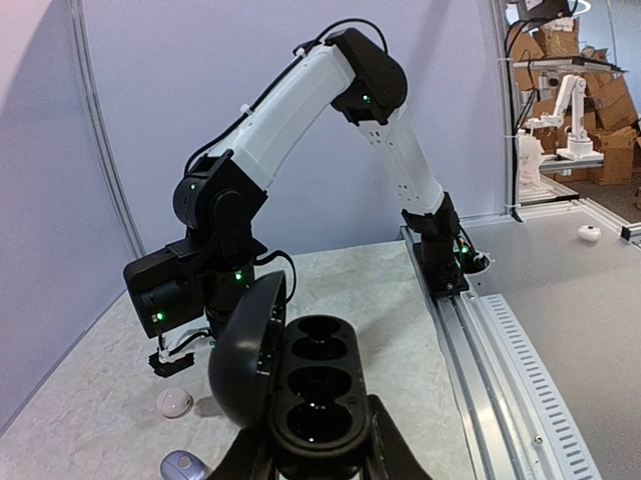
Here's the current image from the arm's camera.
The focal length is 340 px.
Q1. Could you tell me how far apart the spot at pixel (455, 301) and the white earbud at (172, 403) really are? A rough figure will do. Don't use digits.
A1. four hundred fifty-five millimetres

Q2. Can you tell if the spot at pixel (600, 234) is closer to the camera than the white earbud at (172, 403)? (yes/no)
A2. no

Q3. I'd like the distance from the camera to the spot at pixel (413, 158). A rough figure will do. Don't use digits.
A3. four hundred fifty-five millimetres

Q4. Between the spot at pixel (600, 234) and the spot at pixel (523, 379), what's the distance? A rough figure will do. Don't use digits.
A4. four hundred fifty-five millimetres

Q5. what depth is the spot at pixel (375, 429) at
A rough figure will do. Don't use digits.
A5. seventy-two millimetres

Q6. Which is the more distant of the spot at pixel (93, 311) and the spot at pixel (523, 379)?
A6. the spot at pixel (93, 311)

